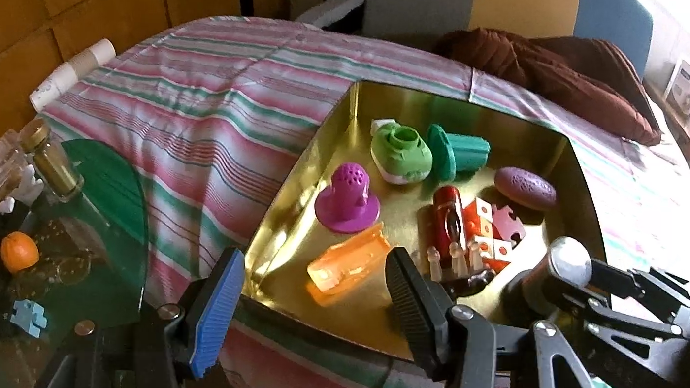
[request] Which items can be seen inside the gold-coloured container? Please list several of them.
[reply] Purple, green, teal and orange objects, and dotted red and white blocks
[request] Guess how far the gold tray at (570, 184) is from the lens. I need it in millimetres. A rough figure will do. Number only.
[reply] 243
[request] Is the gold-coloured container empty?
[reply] No, it is not.
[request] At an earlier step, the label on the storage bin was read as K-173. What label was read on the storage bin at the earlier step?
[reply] The label on the storage bin was read as K-173.
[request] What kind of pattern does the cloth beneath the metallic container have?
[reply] Multicoloured stripes
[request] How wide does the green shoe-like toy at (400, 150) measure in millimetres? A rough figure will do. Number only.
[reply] 57
